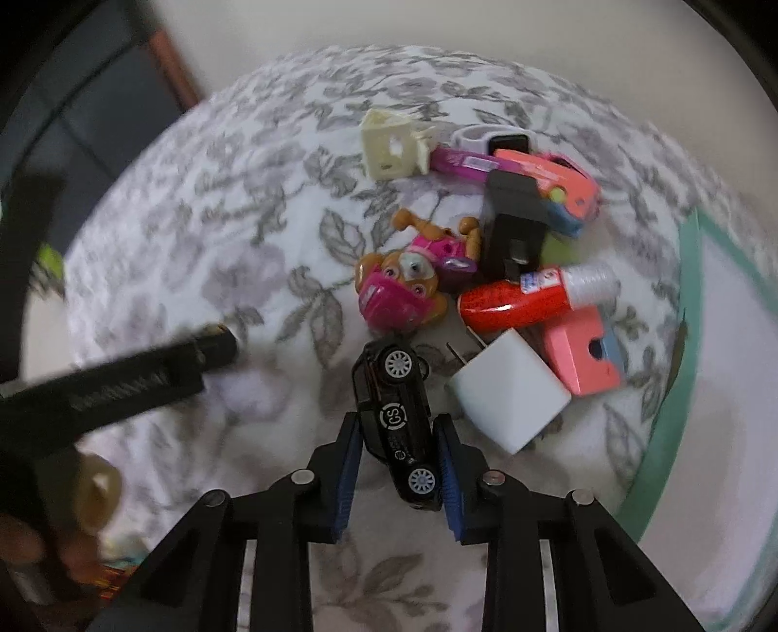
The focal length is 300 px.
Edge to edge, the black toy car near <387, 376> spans 2.6 cm.
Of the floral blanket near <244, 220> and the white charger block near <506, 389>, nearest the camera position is the white charger block.
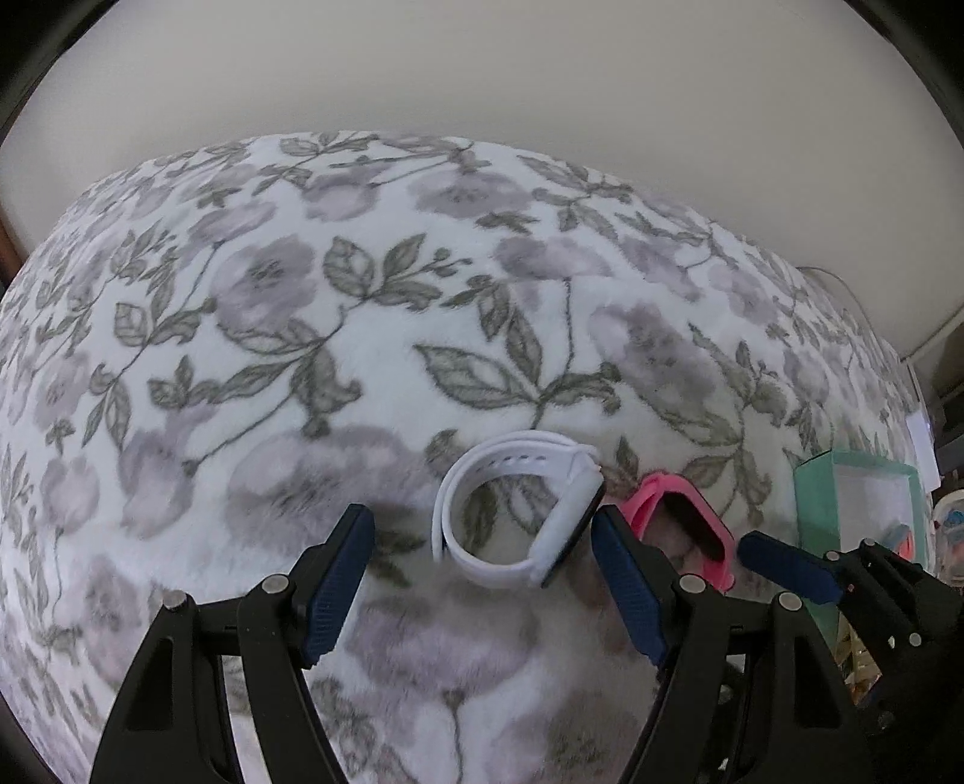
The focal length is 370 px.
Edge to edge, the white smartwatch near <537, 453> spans 4.8 cm.
